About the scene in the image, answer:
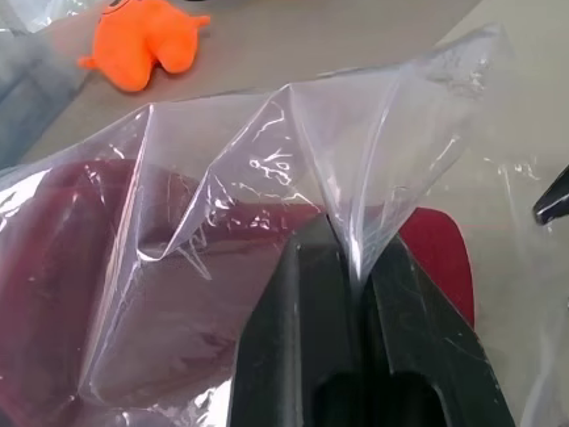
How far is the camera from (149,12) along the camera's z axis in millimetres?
381

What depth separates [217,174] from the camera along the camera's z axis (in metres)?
0.111

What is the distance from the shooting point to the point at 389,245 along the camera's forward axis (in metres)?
0.075

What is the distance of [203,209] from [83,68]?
1.105ft

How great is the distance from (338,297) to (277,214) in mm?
44

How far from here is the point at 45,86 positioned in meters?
0.376

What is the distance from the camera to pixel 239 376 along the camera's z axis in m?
0.062

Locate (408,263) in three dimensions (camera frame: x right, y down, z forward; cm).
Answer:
(1.7, 0.7, 7.3)

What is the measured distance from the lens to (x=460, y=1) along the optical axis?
35.9cm

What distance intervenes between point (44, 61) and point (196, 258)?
330 mm

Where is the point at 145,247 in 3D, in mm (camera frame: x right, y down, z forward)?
(-29, 7, 109)

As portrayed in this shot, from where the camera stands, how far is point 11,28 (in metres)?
0.354

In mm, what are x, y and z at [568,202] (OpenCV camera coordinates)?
(74, -3, 133)

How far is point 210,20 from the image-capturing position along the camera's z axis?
43.7cm

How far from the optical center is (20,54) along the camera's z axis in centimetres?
35.9

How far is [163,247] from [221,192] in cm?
1.7

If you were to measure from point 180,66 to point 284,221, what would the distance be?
30.3 cm
